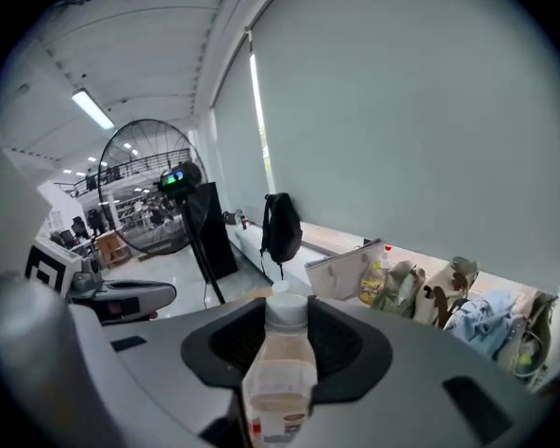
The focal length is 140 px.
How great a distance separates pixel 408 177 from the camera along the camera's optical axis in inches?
15.57

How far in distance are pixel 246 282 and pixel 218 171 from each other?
2229 mm

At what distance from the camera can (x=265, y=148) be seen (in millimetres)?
1116

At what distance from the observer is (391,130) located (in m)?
0.39

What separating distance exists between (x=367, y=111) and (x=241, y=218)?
170.0cm

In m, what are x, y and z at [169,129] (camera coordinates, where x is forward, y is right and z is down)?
(2.716, -2.772, -2.363)

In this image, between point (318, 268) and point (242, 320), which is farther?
point (318, 268)

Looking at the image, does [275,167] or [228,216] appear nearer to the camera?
[275,167]

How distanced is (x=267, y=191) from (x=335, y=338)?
128.6cm

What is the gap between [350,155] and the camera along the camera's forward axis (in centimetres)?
56.7

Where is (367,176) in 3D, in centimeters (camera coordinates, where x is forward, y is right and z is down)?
(53.5, 36.8, -20.4)

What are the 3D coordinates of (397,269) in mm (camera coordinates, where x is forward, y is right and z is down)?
(477, 491, 187)

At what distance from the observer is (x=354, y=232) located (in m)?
0.67

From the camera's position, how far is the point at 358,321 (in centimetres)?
6.2

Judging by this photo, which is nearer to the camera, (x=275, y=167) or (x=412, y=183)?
(x=412, y=183)

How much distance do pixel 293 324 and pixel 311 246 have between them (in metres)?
1.02

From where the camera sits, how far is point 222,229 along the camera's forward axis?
1.48 meters

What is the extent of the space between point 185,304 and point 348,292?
57.21 inches

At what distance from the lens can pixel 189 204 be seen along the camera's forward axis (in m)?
0.74

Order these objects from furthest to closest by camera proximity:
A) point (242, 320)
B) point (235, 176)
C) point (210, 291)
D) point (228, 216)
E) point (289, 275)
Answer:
point (228, 216)
point (235, 176)
point (210, 291)
point (289, 275)
point (242, 320)

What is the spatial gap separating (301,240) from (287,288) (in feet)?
1.95

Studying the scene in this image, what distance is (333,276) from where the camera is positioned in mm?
531

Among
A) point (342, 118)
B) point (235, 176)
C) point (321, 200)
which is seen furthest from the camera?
point (235, 176)
